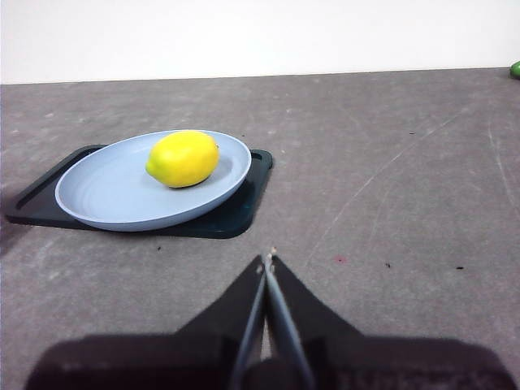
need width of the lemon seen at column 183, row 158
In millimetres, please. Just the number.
69

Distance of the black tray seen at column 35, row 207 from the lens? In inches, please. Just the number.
15.4

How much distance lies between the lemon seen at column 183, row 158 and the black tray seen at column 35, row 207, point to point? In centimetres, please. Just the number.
17.4

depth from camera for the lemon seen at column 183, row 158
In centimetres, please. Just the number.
36.1

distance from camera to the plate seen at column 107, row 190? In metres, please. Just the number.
0.398

